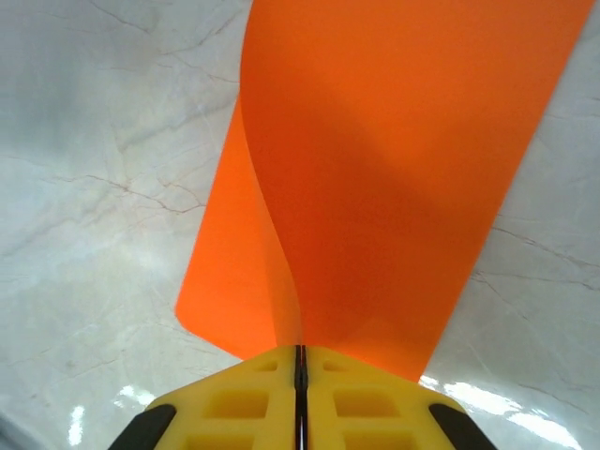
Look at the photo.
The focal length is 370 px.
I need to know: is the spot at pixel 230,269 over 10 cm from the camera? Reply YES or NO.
YES.

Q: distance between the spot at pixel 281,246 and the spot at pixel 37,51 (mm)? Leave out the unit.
160

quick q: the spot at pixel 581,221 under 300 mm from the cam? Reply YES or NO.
YES.

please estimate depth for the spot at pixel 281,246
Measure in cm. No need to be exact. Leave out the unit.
14

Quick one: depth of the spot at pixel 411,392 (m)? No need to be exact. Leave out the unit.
0.07

